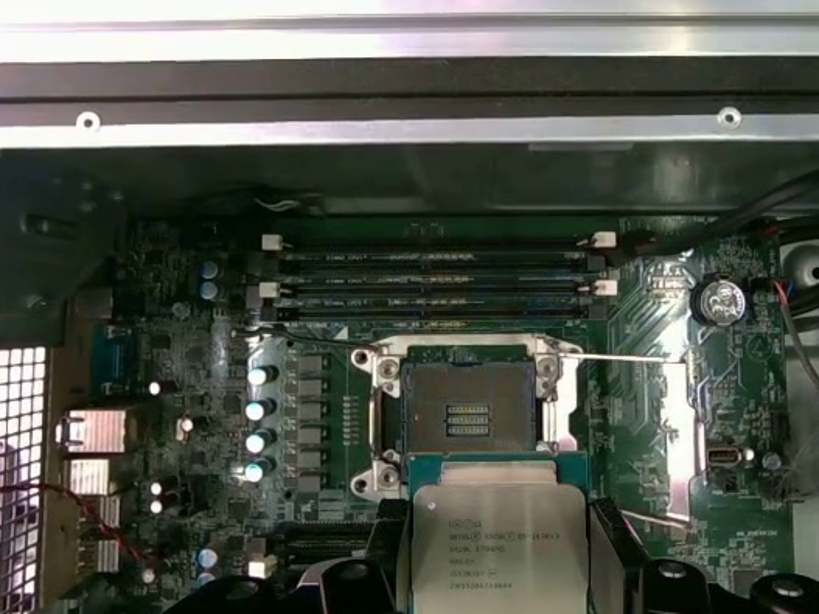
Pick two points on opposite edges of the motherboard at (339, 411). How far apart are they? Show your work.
Physical span ≈ 30.4 cm
Opposite edges: (69, 424), (784, 391)
Span in the image = sqrt((784 - 69)^2 + (424 - 391)^2) = 716 px
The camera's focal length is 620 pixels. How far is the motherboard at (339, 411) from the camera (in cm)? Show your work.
Distance = focal length * physical span / span in the image = 620 * 30.4 / 716 = 26.3 cm
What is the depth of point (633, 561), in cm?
11.2
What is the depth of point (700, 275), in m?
0.280
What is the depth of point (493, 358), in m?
0.274
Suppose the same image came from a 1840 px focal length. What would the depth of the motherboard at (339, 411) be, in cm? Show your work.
Distance = focal length * physical span / span in the image = 1840 * 30.4 / 716 = 78.1 cm
